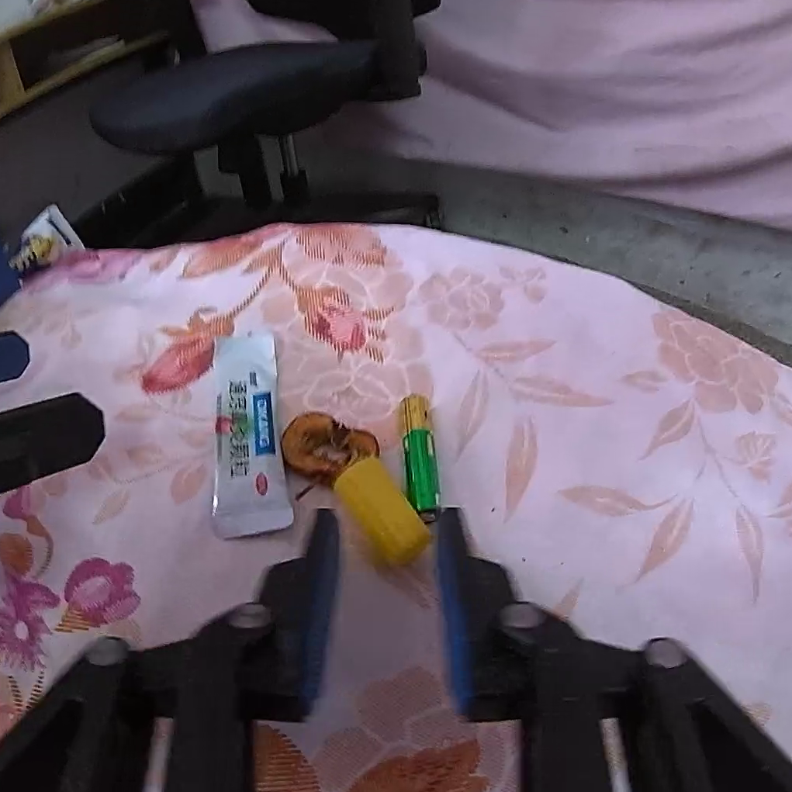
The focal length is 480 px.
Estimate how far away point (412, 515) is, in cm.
12.7
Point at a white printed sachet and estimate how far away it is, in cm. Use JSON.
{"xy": [247, 436], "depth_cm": 14.9}
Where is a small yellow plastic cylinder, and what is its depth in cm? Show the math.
Location: (381, 508)
Opposite edges: (348, 464), (413, 561)
Apparent size = √((413 − 348)² + (561 − 464)²) = 117 px
True size ≈ 3.3 cm
Distance from the camera = focal length × true size ÷ apparent size = 480 × 3.3 ÷ 117 = 13.5 cm
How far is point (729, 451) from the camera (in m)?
0.14
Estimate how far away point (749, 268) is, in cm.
75.0
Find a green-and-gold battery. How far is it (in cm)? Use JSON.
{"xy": [420, 454], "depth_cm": 14.6}
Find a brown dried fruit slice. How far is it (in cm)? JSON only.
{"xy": [326, 450], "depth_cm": 14.8}
